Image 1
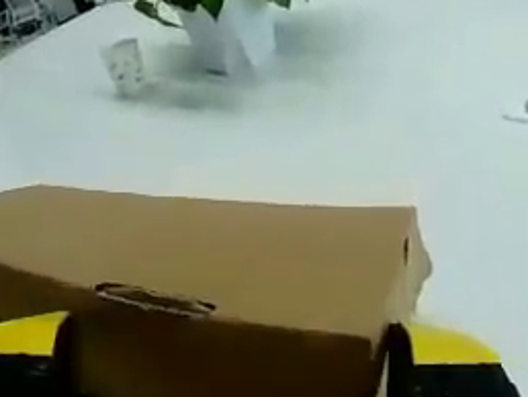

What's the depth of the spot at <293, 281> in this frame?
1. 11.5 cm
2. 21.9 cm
1
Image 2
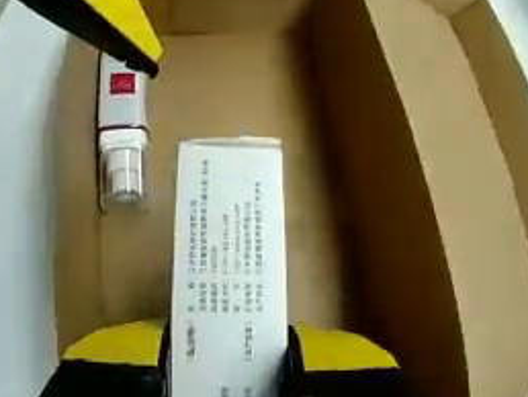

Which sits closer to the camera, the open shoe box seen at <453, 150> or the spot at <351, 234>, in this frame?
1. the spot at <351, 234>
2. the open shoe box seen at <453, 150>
2
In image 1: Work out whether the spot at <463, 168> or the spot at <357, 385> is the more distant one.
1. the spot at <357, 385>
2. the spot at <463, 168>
2
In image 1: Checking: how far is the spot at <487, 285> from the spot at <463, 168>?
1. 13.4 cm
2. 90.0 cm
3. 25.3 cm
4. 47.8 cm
1
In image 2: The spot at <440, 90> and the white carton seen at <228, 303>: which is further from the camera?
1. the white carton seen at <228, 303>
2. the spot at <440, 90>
2
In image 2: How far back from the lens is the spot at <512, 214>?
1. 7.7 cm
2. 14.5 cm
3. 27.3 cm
3
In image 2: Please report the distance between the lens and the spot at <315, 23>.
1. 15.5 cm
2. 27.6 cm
2
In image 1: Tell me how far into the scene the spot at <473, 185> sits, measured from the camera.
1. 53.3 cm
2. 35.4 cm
2
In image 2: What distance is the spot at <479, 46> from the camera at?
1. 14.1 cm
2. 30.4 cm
2
